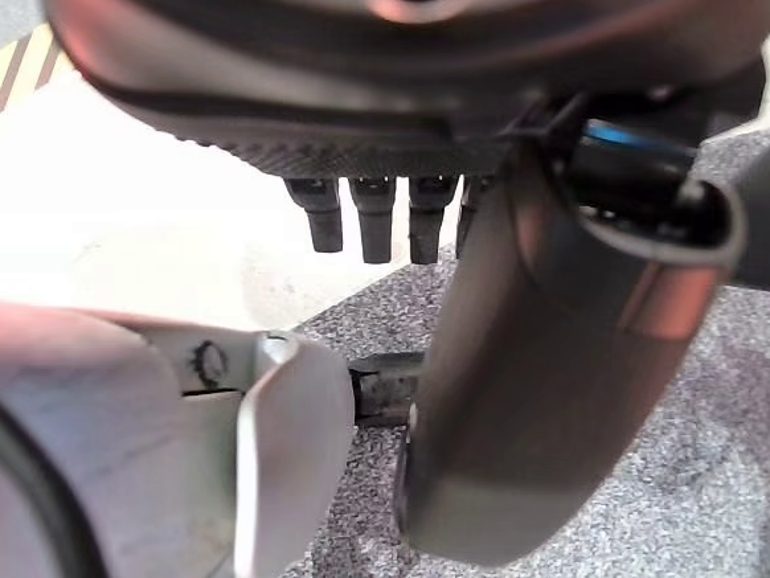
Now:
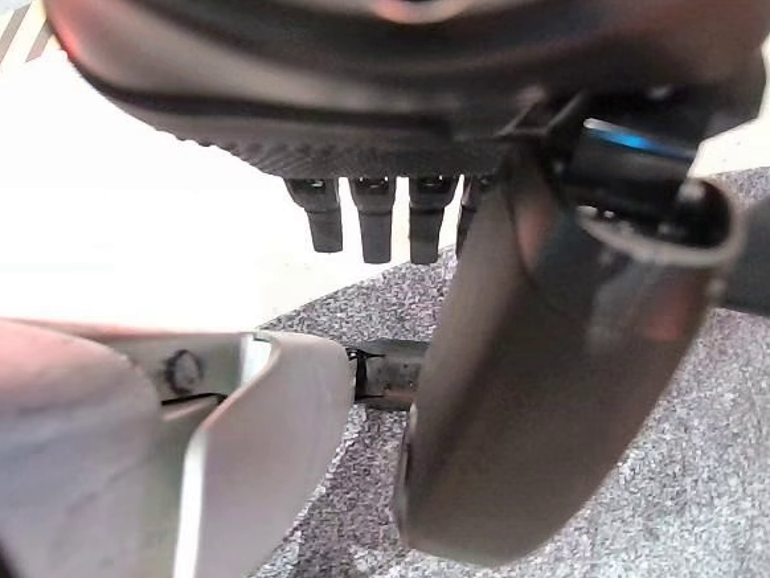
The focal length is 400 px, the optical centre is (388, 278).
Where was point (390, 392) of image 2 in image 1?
[388, 409]
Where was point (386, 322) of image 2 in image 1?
[378, 336]
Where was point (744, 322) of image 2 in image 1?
[741, 296]
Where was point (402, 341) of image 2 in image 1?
[396, 355]
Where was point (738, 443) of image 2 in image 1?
[750, 421]
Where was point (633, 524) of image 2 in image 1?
[651, 516]
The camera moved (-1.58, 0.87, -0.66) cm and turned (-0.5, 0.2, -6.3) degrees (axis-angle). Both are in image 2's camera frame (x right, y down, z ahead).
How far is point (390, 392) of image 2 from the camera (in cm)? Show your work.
Match in image 1: (388, 409)
Lens distortion: small
Without the rotation = (388, 409) rotated by (0.5, -0.2, 6.3) degrees = (372, 404)
Parallax in x = 372 - 390 = -18 px
Pixels from centre = 372 - 388 = -16 px
Depth = (focal length × move right - pixels from centre × move ahead) / parallax = (400 × (-1.58) - (-16) × (-0.66)) / (-18) = (-632 - 10.56) / (-18) = -642.56 / (-18) = 35.7 cm
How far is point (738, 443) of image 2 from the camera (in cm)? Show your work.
Match in image 1: (750, 421)
Lens distortion: small
Without the rotation = (750, 421) rotated by (0.5, -0.2, 6.3) degrees = (729, 455)
Parallax in y = 455 - 443 = 12 px
Pixels from centre = 455 - 278 = 177 px
Depth = (focal length × move down - pixels from centre × move ahead) / parallax = (400 × 0.87 - 177 × (-0.66)) / 12 = (348 - (-116.82)) / 12 = 464.82 / 12 = 38.7 cm
